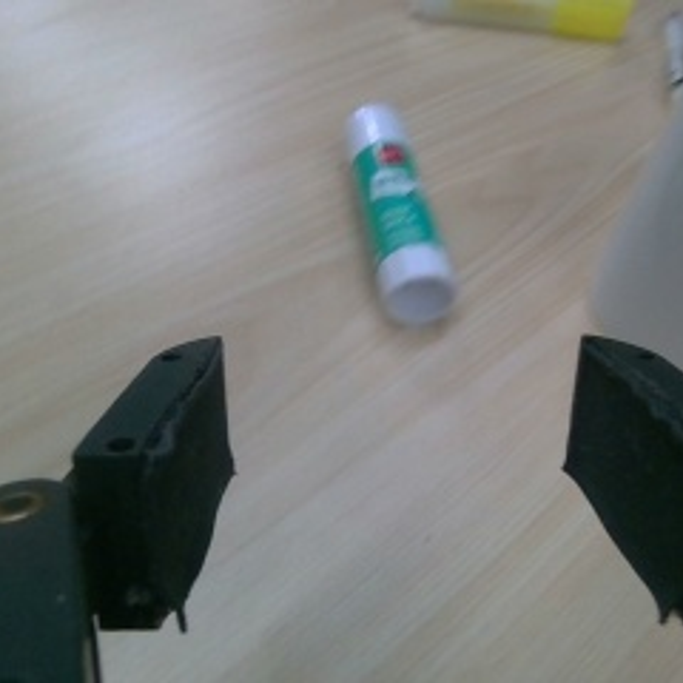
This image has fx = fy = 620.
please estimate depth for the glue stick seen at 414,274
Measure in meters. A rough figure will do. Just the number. 0.20
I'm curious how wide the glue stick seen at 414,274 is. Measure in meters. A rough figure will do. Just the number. 0.02
